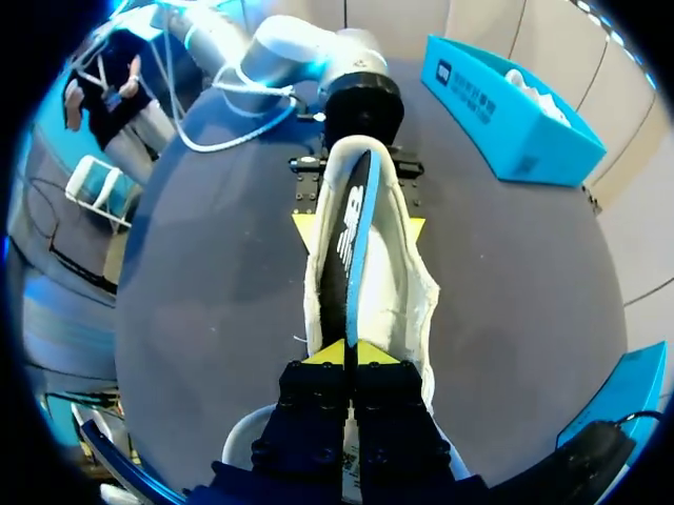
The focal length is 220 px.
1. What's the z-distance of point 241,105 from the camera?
Approximately 250 millimetres
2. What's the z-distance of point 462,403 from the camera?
Approximately 168 millimetres
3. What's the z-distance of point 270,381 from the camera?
Approximately 180 millimetres
